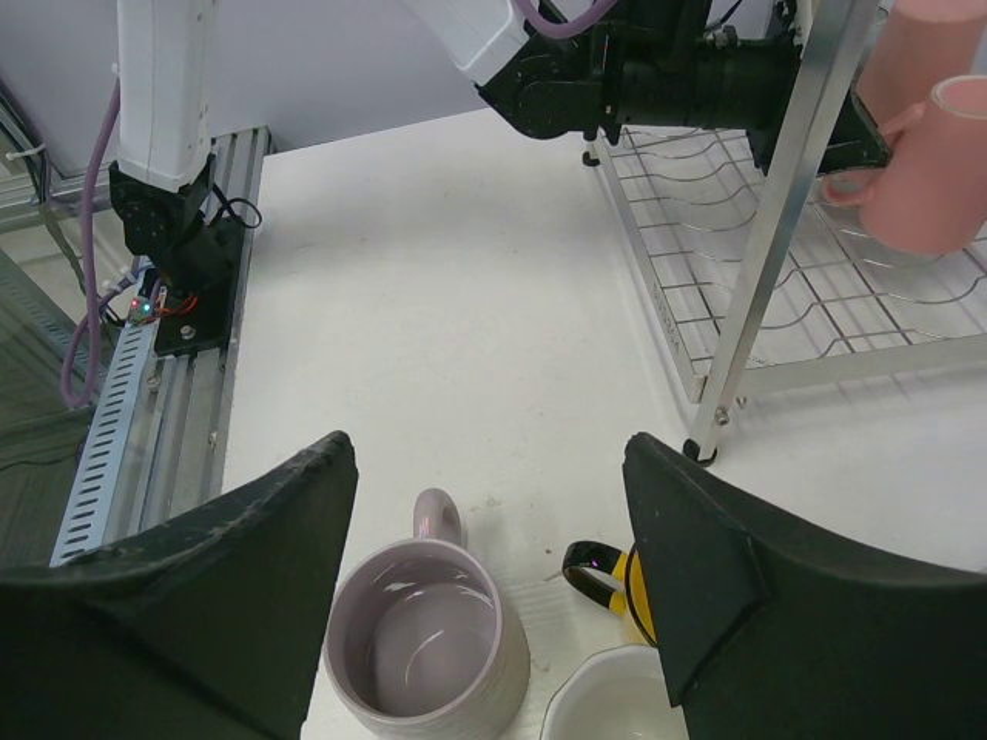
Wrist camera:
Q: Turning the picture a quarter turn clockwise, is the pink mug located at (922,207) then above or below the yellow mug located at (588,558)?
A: below
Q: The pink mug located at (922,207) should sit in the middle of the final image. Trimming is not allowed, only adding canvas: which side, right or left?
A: right
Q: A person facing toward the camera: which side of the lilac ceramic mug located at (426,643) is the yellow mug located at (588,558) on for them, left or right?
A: left
